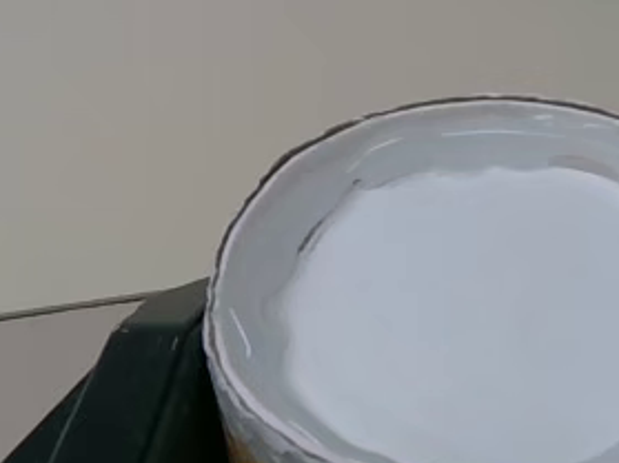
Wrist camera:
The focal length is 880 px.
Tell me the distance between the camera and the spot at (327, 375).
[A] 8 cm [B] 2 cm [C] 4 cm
A
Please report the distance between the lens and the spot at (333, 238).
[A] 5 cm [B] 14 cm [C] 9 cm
C
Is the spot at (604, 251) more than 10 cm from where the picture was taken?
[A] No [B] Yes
A
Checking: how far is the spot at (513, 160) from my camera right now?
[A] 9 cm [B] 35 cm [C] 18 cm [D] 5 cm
A
